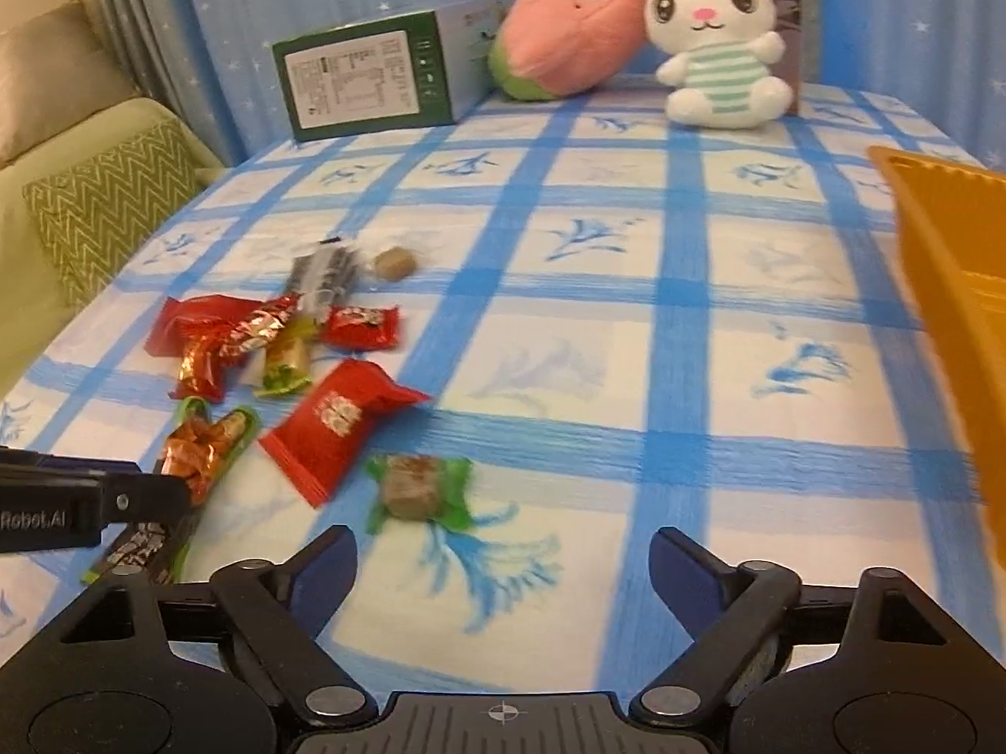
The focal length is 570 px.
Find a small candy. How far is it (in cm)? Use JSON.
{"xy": [314, 448], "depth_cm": 22.3}
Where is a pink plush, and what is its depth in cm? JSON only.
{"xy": [561, 40], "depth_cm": 50.2}
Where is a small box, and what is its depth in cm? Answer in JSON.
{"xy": [408, 67], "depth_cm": 51.4}
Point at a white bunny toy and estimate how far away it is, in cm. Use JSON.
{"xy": [714, 19], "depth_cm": 39.7}
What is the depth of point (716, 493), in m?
0.200
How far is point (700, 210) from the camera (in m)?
0.352
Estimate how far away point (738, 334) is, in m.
0.262
